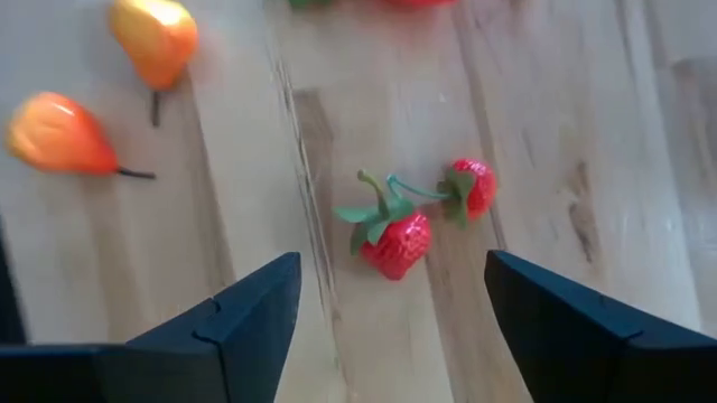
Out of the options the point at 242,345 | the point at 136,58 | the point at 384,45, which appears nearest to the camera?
the point at 242,345

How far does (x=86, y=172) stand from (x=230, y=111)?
63mm

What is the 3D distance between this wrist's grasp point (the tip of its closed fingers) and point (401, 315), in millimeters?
70

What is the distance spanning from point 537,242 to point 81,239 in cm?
20.9

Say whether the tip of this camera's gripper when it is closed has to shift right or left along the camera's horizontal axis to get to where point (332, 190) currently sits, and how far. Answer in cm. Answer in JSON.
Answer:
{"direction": "left", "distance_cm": 2.6}

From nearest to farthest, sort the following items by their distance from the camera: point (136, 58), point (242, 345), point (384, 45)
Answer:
point (242, 345)
point (136, 58)
point (384, 45)

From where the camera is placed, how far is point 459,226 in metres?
0.172

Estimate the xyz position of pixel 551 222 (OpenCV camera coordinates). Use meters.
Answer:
(0.090, 0.010, 0.175)

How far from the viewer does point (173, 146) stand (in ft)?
0.530

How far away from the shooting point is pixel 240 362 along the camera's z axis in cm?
6.5

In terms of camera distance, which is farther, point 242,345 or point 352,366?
point 352,366

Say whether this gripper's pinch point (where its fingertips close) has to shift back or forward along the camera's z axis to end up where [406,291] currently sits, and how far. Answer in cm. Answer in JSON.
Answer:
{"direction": "forward", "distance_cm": 6.1}

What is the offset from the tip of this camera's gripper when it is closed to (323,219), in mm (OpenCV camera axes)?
(-30, -10, 58)

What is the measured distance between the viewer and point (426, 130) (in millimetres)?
170

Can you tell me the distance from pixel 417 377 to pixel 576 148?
0.441 ft

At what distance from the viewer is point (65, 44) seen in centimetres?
15.8

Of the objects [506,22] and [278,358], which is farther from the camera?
[506,22]

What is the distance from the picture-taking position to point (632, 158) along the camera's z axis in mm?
177

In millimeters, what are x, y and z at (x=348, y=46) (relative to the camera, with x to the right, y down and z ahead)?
(-8, -72, 167)

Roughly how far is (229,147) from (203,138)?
0.012 meters

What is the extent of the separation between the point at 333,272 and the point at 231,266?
4.6cm

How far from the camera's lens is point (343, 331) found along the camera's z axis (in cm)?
16.8

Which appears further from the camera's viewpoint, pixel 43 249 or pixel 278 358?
pixel 43 249

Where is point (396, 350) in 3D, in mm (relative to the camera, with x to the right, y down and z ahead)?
(14, 70, 170)

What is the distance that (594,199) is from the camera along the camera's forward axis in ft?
0.577

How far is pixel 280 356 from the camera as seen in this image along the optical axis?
86 mm

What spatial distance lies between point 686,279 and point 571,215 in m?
0.068
